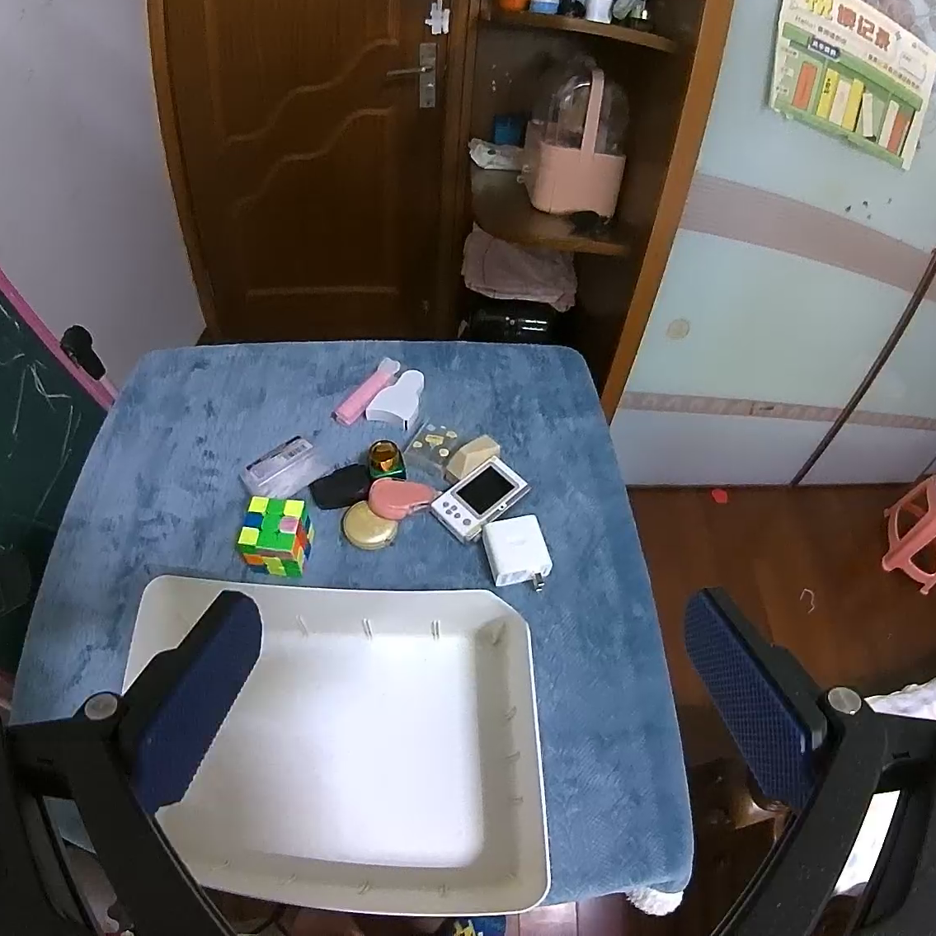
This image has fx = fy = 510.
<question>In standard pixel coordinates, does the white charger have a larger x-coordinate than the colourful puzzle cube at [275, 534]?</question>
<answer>yes</answer>
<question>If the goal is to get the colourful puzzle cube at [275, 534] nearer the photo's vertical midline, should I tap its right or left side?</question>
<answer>left</answer>
